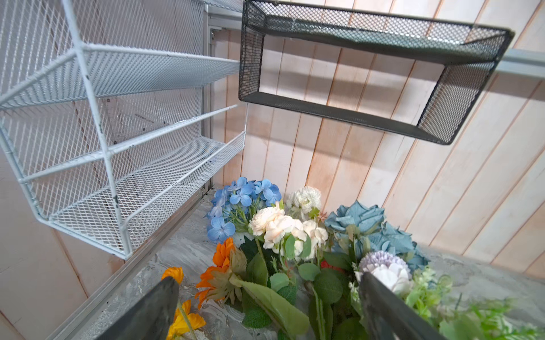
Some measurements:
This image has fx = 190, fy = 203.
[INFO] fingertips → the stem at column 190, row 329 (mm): 200
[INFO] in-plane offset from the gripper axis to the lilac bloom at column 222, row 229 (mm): left 78 and down 152
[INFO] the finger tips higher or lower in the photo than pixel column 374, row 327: higher
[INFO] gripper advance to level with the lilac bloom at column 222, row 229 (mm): 211
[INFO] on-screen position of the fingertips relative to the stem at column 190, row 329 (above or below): above
